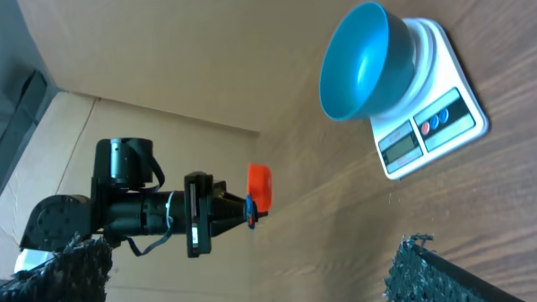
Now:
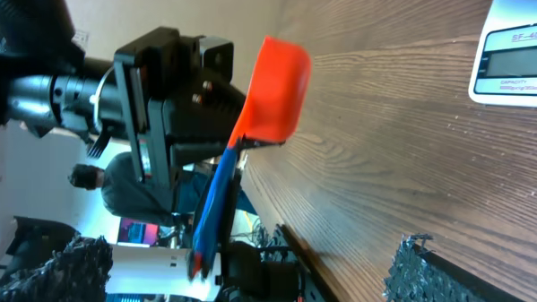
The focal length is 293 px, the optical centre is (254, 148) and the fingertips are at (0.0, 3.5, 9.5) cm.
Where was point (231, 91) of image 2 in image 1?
[232, 195]
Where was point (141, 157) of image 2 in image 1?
[192, 236]
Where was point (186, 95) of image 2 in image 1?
[214, 196]
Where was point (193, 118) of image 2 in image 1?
[221, 204]
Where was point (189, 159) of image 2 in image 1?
[220, 230]
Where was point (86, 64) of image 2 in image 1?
[159, 193]
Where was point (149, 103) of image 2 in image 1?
[199, 200]
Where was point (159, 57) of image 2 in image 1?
[200, 180]
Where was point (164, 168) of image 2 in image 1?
[206, 238]
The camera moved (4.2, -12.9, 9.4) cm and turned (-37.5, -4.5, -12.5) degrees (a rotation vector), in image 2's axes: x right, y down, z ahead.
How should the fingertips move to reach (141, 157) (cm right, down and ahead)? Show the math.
In image 1: (192, 236)
Lens distortion: small
Corrected for the turn = (192, 236) rotated by (37.5, 4.5, 12.5) degrees = (219, 25)
Disparity in y = 25 − 157 = -132 px
Pixels from centre = 25 − 148 = -123 px
Depth = (focal length × move down − pixels from centre × move ahead) / disparity = (293 × (-12.9) − (-123) × 9.4) / (-132) = (-3779.7 − (-1156.2)) / (-132) = -2623.5 / (-132) = 19.9 cm
Right of the camera = (x − centre x) × depth / focal length = (141 − 254) × 19.9 / 293 = -7.7 cm
Down from the camera = (y − centre y) × depth / focal length = (157 − 148) × 19.9 / 293 = 0.6 cm
From the fingertips = (right, down, depth) − fingertips = (-7.7, 0.6, 19.9) − (0.0, 3.5, 9.5) = (-7.7, -2.9, 10.4) cm
Would closing now pinch that exact spot? no
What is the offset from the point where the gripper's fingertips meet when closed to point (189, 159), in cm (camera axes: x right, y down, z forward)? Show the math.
In image 1: (220, 230)
Lens distortion: small
Corrected for the turn = (220, 230) rotated by (37.5, 4.5, 12.5) degrees = (247, 25)
Disparity in y = 25 − 159 = -134 px
Pixels from centre = 25 − 148 = -123 px
Depth = (focal length × move down − pixels from centre × move ahead) / disparity = (293 × (-12.9) − (-123) × 9.4) / (-134) = (-3779.7 − (-1156.2)) / (-134) = -2623.5 / (-134) = 19.6 cm
Right of the camera = (x − centre x) × depth / focal length = (189 − 254) × 19.6 / 293 = -4.3 cm
Down from the camera = (y − centre y) × depth / focal length = (159 − 148) × 19.6 / 293 = 0.7 cm
From the fingertips = (right, down, depth) − fingertips = (-4.3, 0.7, 19.6) − (0.0, 3.5, 9.5) = (-4.3, -2.8, 10.1) cm
Would closing now pinch that exact spot? no
